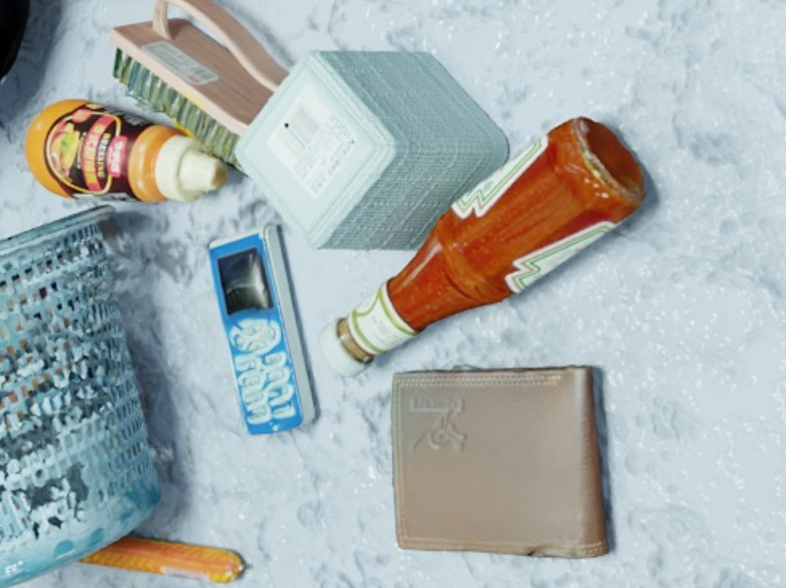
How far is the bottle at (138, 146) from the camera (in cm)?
94.6
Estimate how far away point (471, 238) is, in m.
0.765
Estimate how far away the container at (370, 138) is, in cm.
80.3
